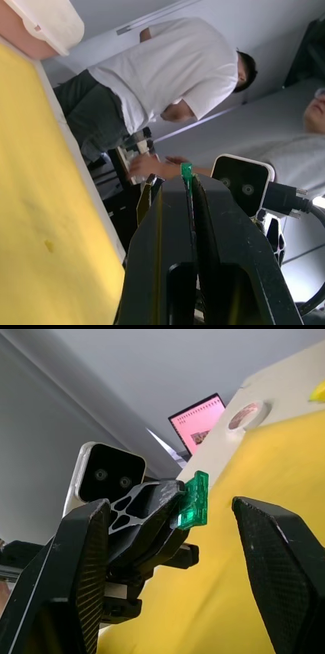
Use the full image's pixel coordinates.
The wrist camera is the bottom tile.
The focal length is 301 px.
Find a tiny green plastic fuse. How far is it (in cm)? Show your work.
Location: (193, 502)
Opposite edges: (192, 526), (194, 475)
Size in pixels = √((194 − 192)² + (526 − 475)²) = 51 px
Real size ≈ 1.7 cm
Depth = focal length × real size ÷ size in pixels = 301 × 1.7 ÷ 51 = 10.0 cm
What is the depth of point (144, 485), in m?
0.124
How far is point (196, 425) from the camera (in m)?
1.133
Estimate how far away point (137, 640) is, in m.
0.382
